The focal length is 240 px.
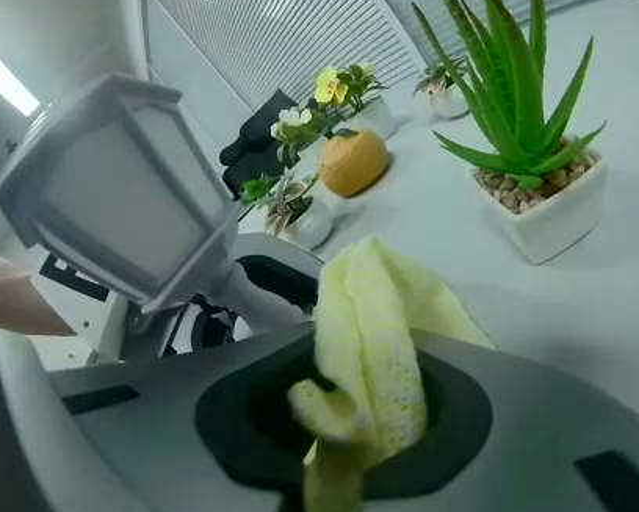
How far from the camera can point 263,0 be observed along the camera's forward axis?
1.955 feet

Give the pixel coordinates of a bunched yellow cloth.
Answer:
(375, 343)

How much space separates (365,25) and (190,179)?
2.745 feet

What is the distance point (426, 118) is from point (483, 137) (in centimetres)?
15.4

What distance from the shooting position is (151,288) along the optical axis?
6.7 cm

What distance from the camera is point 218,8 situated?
731 millimetres

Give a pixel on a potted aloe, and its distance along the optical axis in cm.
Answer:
(517, 119), 5.3 cm

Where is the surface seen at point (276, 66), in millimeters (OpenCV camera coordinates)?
(-230, -874, 885)

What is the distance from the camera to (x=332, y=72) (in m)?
0.29

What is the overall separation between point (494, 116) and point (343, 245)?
0.626 ft

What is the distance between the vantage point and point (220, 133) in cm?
196.3

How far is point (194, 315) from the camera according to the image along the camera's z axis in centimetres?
14.6

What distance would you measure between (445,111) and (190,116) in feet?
9.13

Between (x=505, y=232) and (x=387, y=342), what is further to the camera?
(x=505, y=232)

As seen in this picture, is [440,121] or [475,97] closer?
[475,97]

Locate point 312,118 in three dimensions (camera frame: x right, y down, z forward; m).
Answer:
(-0.017, -0.246, 0.378)

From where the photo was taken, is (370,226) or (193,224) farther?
(370,226)

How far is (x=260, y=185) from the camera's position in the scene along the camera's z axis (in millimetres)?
404

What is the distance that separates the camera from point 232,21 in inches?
30.01
